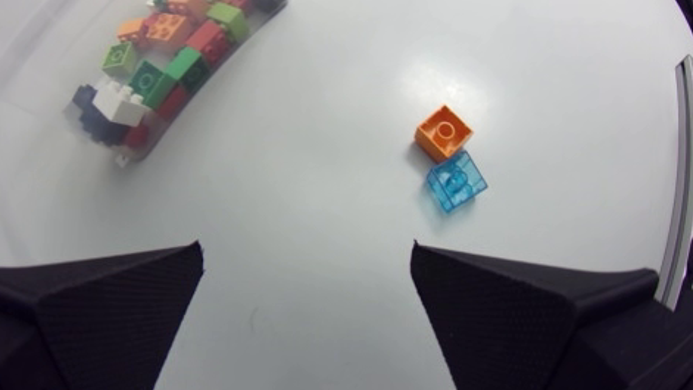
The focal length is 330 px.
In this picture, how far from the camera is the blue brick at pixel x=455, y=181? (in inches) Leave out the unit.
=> 8.9
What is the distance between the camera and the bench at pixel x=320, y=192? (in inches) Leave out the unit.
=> 9.7
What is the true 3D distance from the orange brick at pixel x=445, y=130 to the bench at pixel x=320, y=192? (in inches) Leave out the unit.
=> 4.1
